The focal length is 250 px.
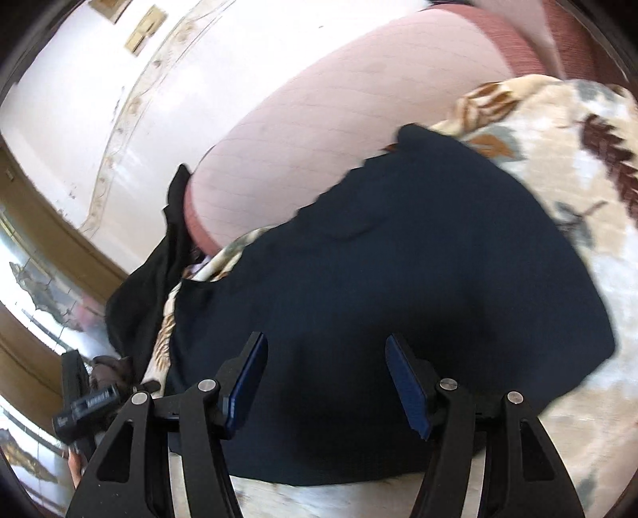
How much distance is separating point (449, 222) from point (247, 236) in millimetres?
347

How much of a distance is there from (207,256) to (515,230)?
1.743 ft

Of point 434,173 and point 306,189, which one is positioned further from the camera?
point 306,189

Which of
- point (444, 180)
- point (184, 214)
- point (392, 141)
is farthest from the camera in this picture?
point (184, 214)

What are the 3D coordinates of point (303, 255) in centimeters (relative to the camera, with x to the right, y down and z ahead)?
(-1.6, -1.3, 22.6)

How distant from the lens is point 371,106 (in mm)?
264

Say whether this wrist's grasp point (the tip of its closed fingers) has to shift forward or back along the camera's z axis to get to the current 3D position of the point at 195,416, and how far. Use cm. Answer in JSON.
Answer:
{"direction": "back", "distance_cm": 7.2}

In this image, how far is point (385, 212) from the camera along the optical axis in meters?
0.19

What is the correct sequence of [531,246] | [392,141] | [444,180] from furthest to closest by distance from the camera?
[392,141] → [444,180] → [531,246]

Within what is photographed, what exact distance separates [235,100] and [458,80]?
0.50 metres

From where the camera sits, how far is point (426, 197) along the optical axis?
165 mm

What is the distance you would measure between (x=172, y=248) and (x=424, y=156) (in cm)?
56.7

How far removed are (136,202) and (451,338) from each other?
100.4 centimetres

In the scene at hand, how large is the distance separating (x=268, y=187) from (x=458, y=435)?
38.1cm

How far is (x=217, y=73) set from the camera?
0.41 meters

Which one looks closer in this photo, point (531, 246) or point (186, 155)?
point (531, 246)

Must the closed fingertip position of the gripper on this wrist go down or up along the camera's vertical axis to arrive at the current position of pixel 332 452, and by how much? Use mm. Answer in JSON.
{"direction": "down", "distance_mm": 63}

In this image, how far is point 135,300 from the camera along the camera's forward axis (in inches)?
20.55

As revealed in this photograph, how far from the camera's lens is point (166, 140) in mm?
538

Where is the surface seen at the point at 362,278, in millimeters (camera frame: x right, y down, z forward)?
(29, 6, 171)

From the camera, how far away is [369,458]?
97 mm

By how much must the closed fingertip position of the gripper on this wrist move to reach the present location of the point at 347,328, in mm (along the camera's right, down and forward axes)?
(16, 2, 27)

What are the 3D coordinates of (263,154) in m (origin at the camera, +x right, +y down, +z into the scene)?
(-0.090, -0.180, 0.346)

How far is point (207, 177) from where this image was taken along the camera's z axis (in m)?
0.41

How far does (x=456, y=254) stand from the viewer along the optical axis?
135 mm

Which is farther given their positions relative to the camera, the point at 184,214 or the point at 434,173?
the point at 184,214

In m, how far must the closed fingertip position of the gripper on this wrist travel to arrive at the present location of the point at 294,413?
0.06
